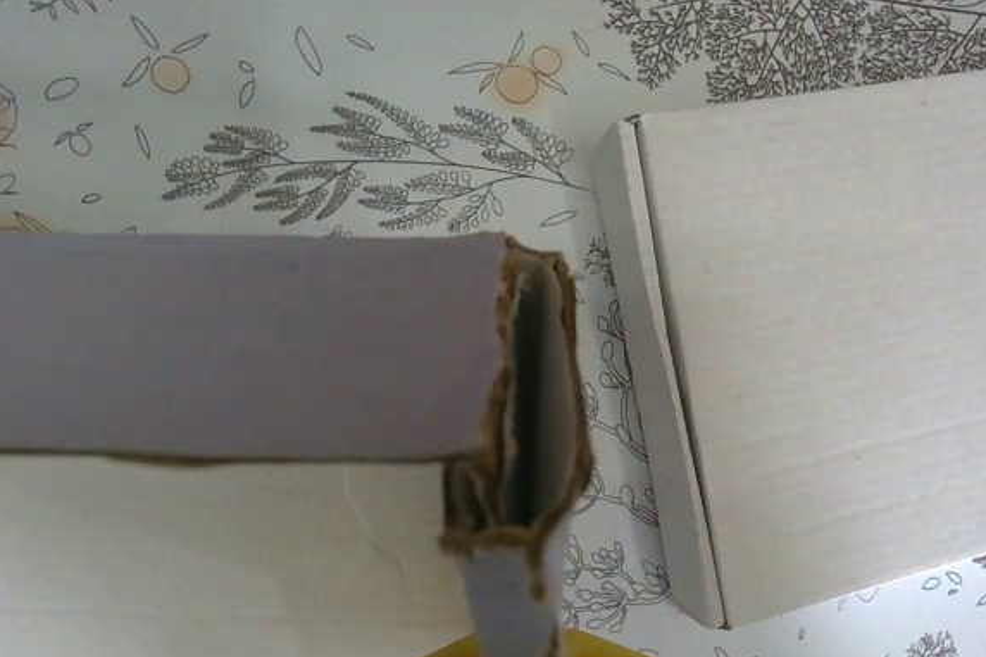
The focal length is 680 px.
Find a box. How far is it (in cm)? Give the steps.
Pixel: (840, 261)
Edge pixels: (829, 92), (892, 578)
Size in the image = sqrt((892 - 829)^2 + (578 - 92)^2) = 490 px
Physical size: about 12.7 cm
Depth = focal length * physical size / size in the image = 680 * 12.7 / 490 = 17.6 cm
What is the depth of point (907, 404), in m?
0.175
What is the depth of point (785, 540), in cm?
17.1
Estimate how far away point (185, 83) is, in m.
0.171
